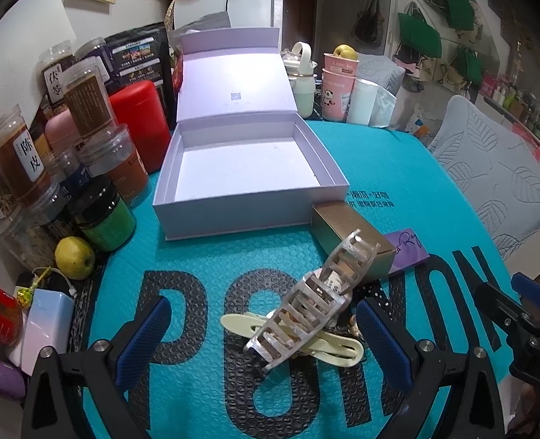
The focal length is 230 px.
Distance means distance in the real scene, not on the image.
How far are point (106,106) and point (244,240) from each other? 25.9 centimetres.
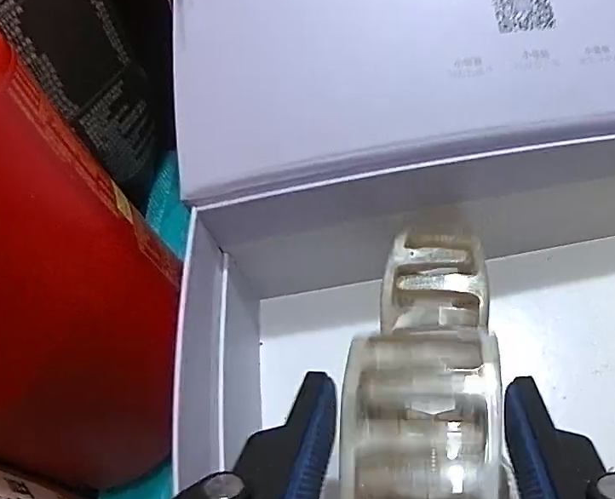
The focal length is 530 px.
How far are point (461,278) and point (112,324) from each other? 9.6 centimetres.
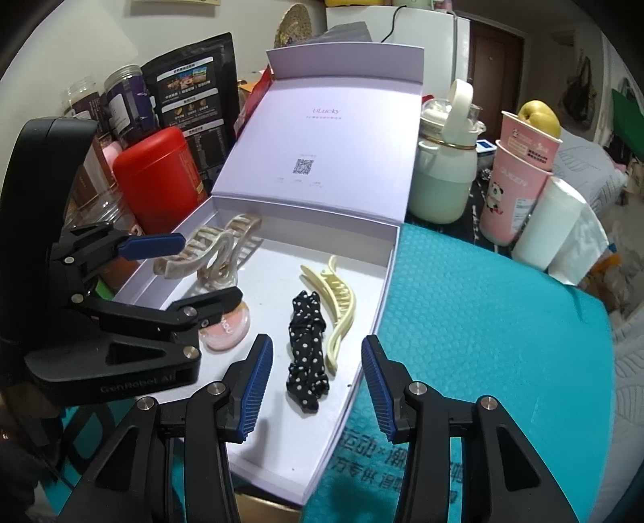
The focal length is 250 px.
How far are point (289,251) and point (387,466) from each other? 23.1 centimetres.
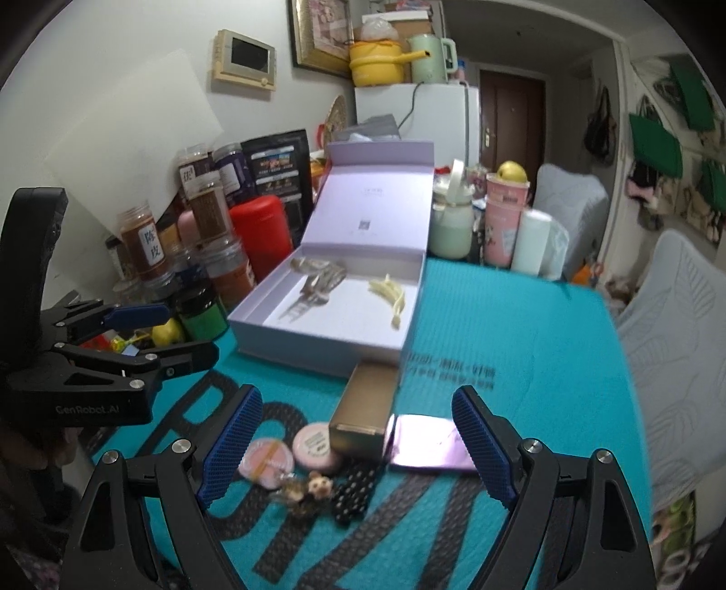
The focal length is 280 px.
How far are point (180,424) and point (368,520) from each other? 23.3 centimetres.
